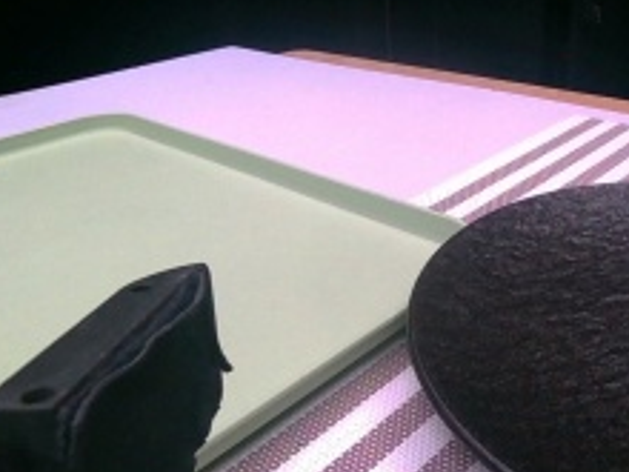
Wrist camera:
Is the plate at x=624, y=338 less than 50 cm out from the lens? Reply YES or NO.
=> YES
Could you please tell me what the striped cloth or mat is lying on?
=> On the pale, pinkish tabletop.
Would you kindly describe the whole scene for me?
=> The photo shows a tabletop under pinkish-purple light, with a pale green tray and a dark, textured round item resting near a striped mat. A black gripper part reaches in at the lower left. The background beyond the table is very dark.
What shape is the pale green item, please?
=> The pale green item is rectangular with rounded corners and a raised rim.
